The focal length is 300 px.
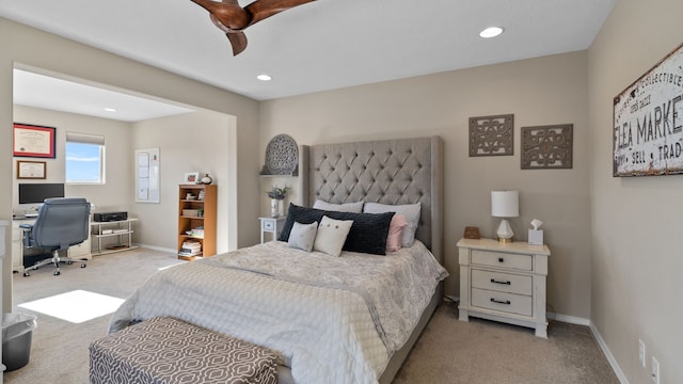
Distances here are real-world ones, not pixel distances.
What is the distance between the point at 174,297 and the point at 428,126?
287cm

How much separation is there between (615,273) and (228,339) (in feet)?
8.50

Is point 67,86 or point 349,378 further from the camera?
point 67,86

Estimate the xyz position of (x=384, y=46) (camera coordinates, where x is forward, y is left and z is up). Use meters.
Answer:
(2.68, -0.39, 1.30)

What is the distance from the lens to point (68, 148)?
5.37 m

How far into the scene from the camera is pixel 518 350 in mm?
2314

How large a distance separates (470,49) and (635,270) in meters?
2.08

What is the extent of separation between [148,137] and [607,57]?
6833mm

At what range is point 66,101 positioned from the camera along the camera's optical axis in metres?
4.61

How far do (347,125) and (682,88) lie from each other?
9.57ft

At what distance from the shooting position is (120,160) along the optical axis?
19.8 feet

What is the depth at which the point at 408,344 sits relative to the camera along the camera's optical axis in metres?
2.20

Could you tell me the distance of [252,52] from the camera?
2.83 metres

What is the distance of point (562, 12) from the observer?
213 cm

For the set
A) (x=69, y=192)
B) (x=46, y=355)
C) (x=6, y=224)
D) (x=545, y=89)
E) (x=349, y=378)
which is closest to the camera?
(x=349, y=378)

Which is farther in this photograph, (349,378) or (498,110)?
(498,110)

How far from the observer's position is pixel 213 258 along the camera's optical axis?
7.91 ft

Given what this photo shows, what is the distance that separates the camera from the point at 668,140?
1.39 metres

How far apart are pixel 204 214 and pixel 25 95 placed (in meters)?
2.92

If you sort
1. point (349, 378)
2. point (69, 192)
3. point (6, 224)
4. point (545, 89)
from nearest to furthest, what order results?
point (349, 378)
point (6, 224)
point (545, 89)
point (69, 192)

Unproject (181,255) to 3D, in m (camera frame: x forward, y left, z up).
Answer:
(5.09, 2.71, -1.08)

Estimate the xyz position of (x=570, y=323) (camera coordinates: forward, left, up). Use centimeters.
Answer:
(276, -210, -121)

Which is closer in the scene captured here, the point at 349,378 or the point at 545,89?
the point at 349,378
